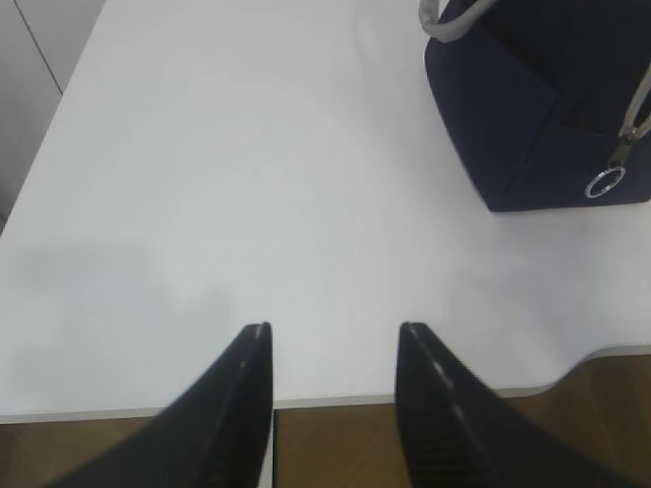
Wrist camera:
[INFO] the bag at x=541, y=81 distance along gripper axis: 9.2 in
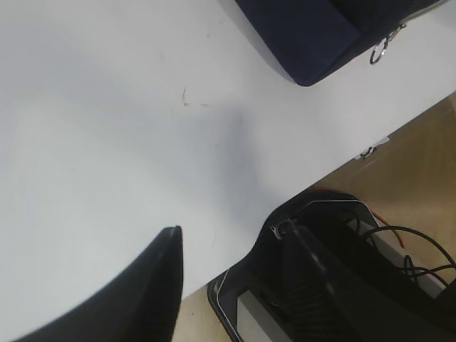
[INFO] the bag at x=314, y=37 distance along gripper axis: 8.9 in
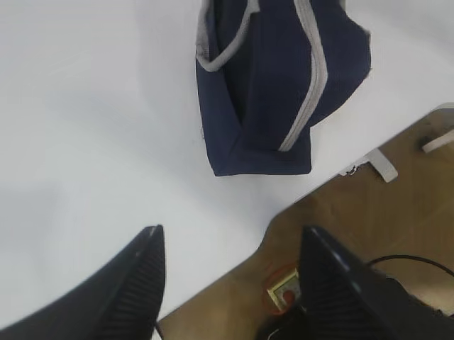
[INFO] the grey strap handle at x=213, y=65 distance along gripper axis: 11.4 in
